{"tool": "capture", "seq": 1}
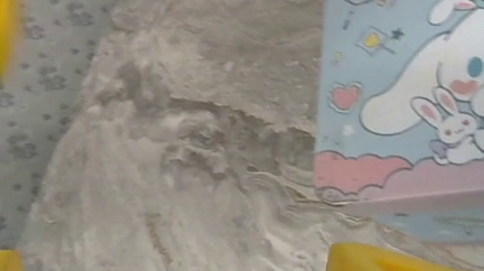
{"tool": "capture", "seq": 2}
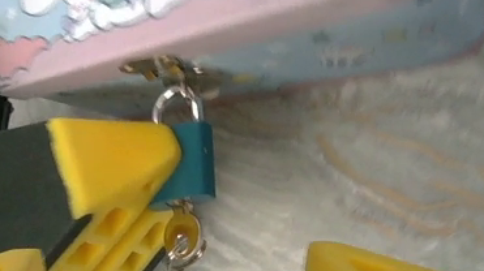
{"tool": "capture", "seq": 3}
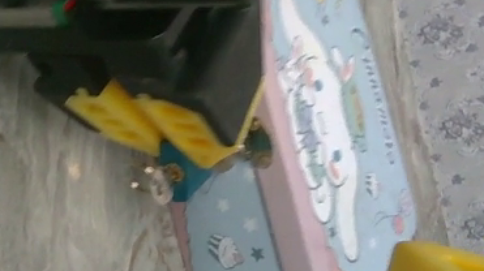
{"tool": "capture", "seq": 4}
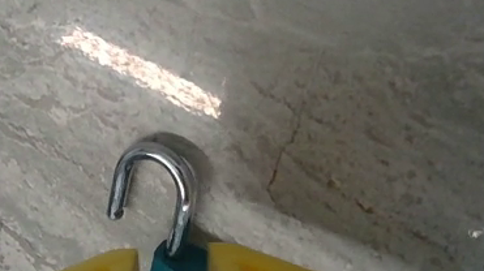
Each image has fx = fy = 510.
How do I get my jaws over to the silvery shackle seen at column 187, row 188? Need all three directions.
It's 0.003 m to the right, 0.003 m up and 0.020 m forward.
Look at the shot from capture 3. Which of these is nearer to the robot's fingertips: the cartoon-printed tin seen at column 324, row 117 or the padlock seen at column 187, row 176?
the padlock
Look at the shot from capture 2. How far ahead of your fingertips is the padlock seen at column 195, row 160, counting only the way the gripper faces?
Around 0.061 m to go.
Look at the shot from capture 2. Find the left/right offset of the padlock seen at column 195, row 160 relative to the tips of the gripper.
0.007 m to the right to line up with the padlock seen at column 195, row 160.
